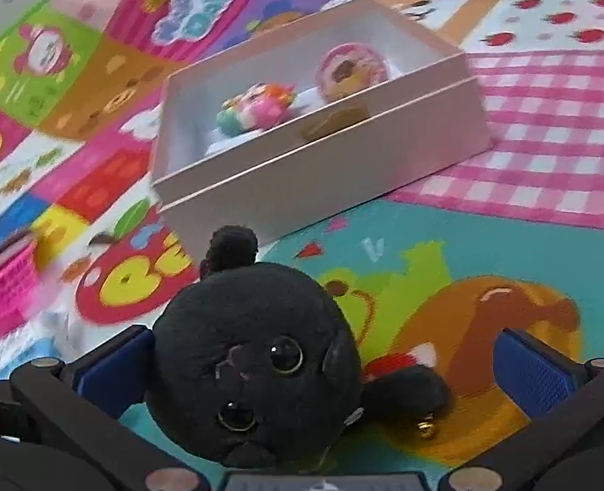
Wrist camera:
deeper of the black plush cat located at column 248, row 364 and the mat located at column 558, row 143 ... The mat
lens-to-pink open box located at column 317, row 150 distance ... 28.0 centimetres
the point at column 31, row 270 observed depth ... 36.1 centimetres
